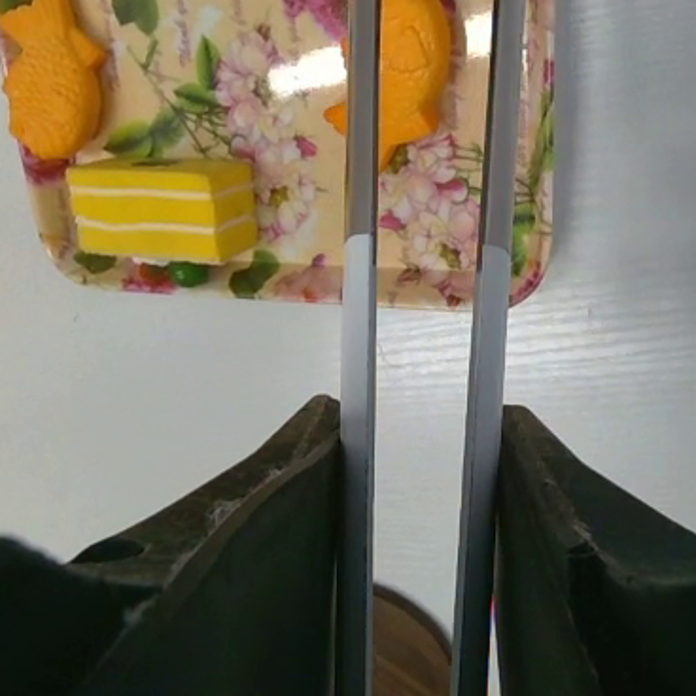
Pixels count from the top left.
With y measured upward from the image's bottom edge, is the y of the fish-shaped cake @ column 52, row 84 less than the y of the yellow cake @ column 144, row 210?
A) no B) yes
Answer:
A) no
In a y-up frame laid over the photo, is the y component of the offset vector from the fish-shaped cake @ column 52, row 84 toward the yellow cake @ column 144, row 210 negative or positive?
A) negative B) positive
Answer:
A) negative
